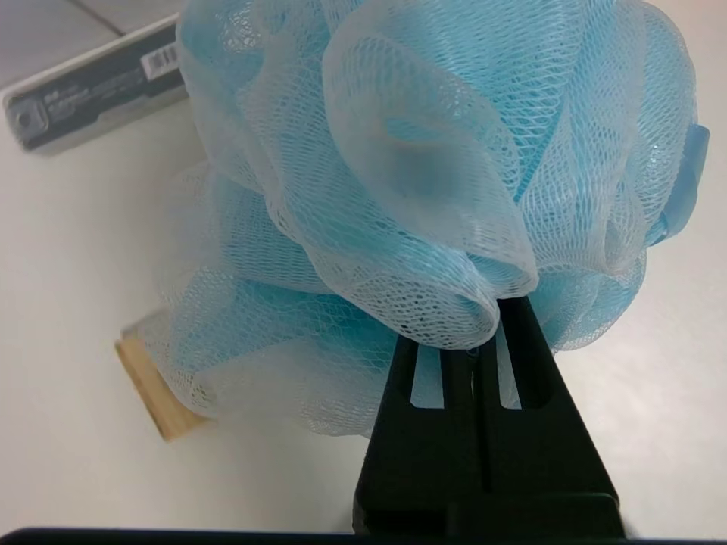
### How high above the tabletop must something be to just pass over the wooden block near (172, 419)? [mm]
16

